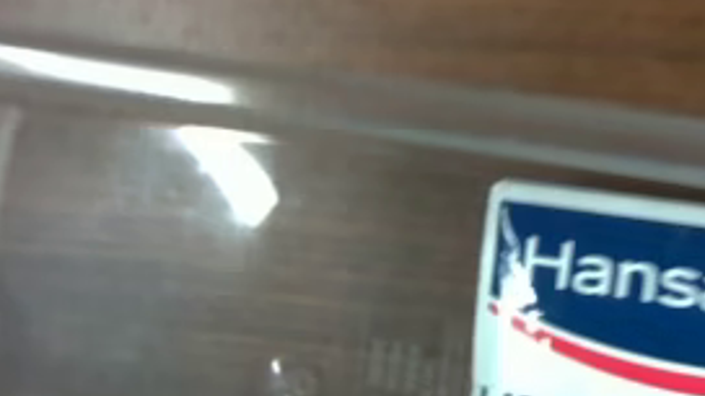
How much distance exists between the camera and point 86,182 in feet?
0.706

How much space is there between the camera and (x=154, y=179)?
209 millimetres

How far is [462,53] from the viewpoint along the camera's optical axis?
18.3cm

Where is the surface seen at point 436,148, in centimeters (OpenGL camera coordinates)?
(1.9, 1.1, -18.6)

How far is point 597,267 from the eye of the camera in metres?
0.130

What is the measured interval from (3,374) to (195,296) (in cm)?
5.8

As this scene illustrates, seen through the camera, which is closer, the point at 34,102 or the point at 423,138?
the point at 423,138

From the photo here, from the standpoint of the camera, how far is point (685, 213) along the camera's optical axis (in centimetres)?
12.6

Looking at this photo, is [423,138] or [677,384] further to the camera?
[423,138]

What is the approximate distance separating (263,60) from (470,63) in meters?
0.048

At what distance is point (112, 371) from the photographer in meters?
0.216

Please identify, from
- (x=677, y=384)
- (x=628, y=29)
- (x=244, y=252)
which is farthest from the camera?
(x=244, y=252)

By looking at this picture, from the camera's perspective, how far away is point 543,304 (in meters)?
0.132

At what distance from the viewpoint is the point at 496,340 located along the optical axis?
0.135 metres

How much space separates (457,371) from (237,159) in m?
0.070

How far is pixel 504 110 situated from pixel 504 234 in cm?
5.2

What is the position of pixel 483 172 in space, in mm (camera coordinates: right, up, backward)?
(29, 6, -182)

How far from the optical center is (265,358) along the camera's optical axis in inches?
7.95

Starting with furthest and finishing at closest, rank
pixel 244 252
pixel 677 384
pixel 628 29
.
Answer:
1. pixel 244 252
2. pixel 628 29
3. pixel 677 384

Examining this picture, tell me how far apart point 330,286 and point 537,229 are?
0.240 ft

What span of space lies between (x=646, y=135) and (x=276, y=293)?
3.59 inches

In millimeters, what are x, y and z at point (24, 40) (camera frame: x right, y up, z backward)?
(-76, 37, -219)
